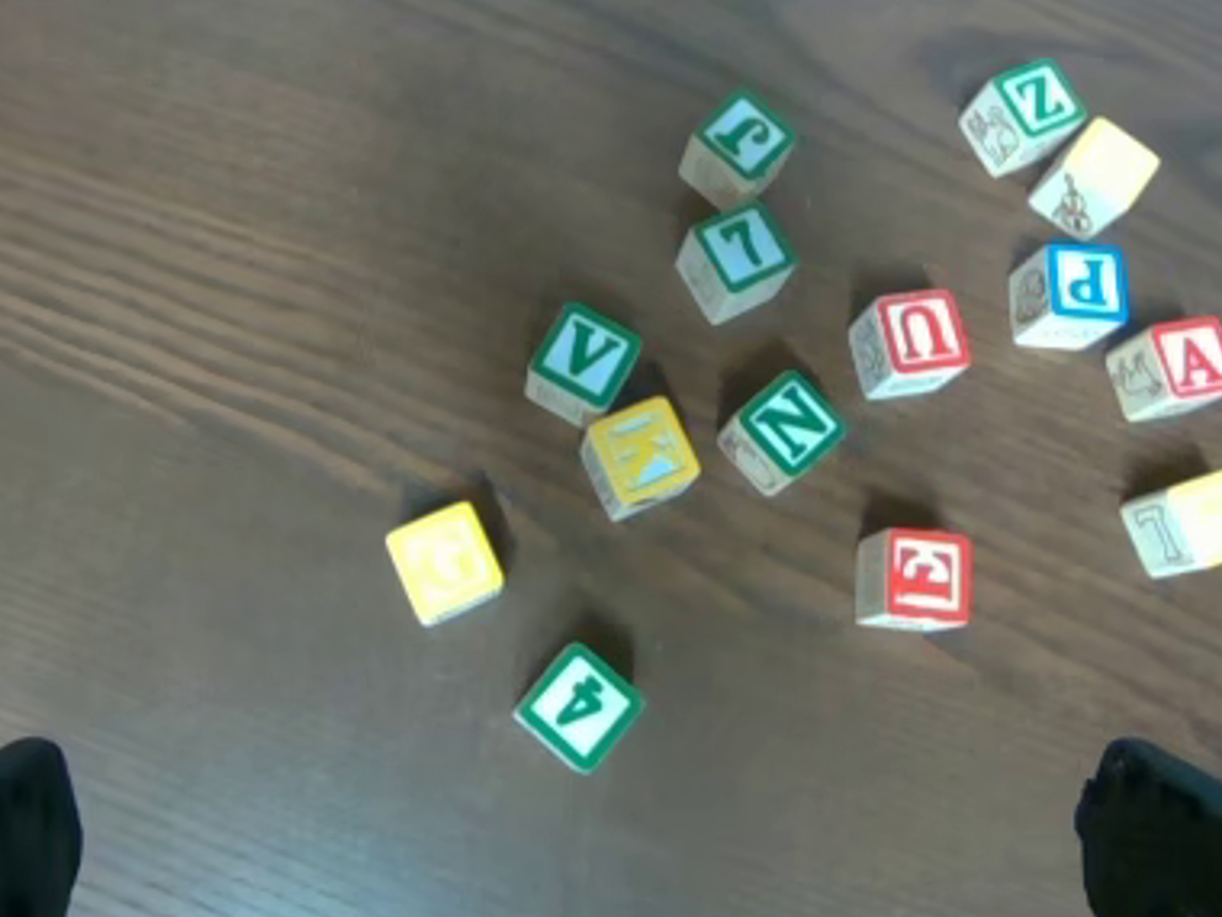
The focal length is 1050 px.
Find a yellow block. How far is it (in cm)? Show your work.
Pixel: (451, 577)
Edges: (424, 516), (465, 607)
Size in pixels = sqrt((465 - 424)^2 + (607 - 516)^2) = 100 px
Actual size: about 3.2 cm
Depth = focal length * actual size / size in pixels = 1050 * 3.2 / 100 = 33.6 cm
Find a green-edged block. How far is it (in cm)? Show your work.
Pixel: (580, 706)
Edges: (541, 676), (618, 739)
Size in pixels = sqrt((618 - 541)^2 + (739 - 676)^2) = 99 px
Actual size: about 3.1 cm
Depth = focal length * actual size / size in pixels = 1050 * 3.1 / 99 = 32.9 cm
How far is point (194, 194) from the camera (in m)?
0.396
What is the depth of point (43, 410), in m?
0.369
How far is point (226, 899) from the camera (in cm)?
33.3
